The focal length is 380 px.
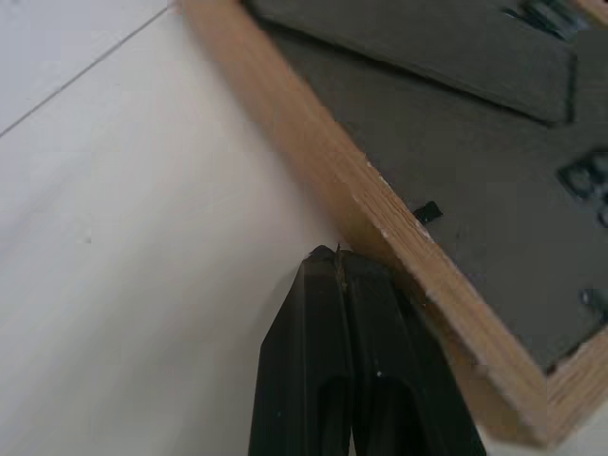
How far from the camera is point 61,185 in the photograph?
10.3 centimetres

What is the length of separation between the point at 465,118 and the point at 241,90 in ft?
0.227

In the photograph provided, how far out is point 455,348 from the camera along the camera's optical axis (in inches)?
3.02

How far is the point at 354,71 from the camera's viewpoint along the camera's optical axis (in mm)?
108

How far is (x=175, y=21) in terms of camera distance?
0.133 m

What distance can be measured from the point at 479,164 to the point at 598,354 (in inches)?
2.17

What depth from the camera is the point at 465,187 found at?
10.2 cm

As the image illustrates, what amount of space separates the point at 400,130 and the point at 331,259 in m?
0.047

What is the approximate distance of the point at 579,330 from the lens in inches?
3.51

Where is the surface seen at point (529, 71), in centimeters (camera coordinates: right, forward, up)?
(7.9, 13.0, 5.6)

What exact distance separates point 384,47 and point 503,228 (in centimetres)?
6.3

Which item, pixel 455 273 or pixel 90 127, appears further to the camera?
pixel 90 127

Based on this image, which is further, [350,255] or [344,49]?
[344,49]

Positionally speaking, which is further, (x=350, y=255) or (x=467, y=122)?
(x=467, y=122)

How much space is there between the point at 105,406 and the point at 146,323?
0.064 ft

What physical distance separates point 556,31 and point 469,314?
0.137 m

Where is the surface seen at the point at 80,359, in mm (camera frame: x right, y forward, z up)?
(-52, 86, -30)

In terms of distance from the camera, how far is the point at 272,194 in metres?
0.109

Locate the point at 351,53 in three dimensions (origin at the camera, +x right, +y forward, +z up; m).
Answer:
(0.014, 0.110, 0.052)

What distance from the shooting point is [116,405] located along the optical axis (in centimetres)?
8.3

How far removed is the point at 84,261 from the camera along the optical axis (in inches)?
3.75
